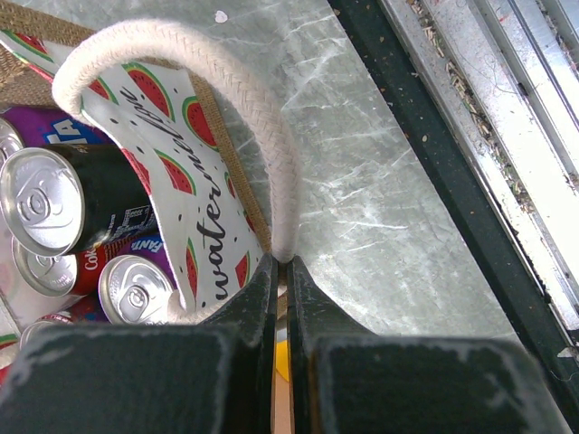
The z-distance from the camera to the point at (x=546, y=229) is 236 millimetres.
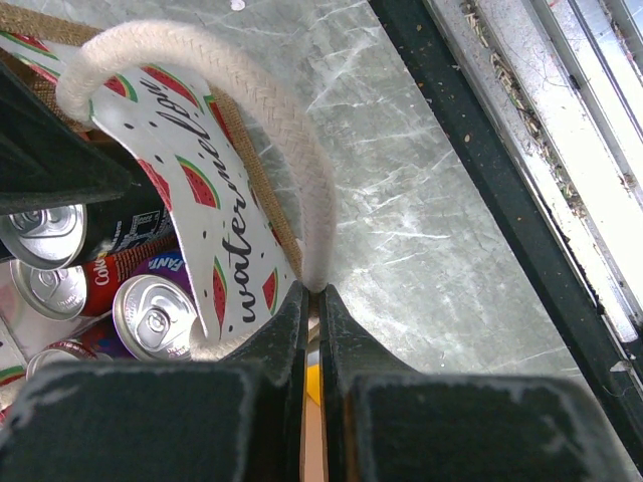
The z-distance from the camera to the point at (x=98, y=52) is 112 millimetres.
